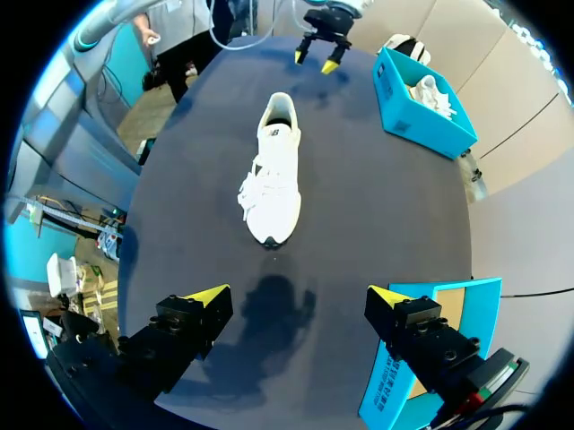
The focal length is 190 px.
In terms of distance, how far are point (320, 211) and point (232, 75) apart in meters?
0.550

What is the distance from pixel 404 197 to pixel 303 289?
0.319 m

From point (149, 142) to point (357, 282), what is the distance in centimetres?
130.5

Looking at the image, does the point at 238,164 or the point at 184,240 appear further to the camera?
the point at 238,164

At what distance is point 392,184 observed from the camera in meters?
0.416

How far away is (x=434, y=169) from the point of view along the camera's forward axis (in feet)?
1.473

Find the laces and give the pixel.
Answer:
(260, 184)

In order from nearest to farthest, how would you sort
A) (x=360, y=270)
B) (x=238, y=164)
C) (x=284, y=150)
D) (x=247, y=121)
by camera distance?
(x=284, y=150), (x=360, y=270), (x=238, y=164), (x=247, y=121)

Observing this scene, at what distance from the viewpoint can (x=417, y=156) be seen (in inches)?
17.79

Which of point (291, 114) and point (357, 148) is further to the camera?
point (357, 148)

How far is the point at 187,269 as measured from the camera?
0.326 metres

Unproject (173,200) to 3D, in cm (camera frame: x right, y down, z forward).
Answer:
(-28.4, -4.6, 35.6)

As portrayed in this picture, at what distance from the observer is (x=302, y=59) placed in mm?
353

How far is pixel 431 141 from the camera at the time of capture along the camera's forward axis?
0.433m

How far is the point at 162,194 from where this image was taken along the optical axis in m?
0.355

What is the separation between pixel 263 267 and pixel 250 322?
0.115m

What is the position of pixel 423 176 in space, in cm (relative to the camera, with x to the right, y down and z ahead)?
(34.6, -12.4, 43.7)

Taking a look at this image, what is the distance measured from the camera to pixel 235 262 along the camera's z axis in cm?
34.1
